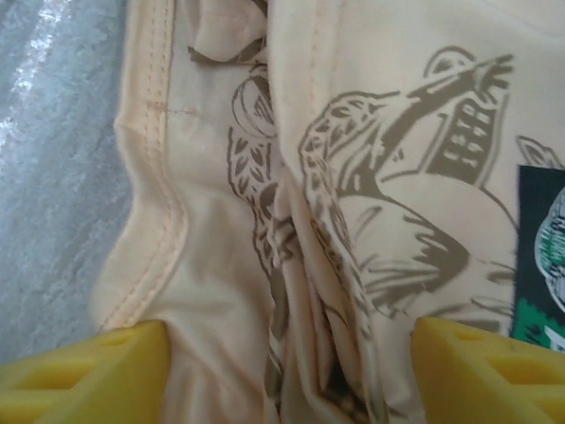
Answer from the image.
**Question:** How far must the fingertips go to be at the small dark neck label near (x=551, y=253)?
**Answer:** 3.2 inches

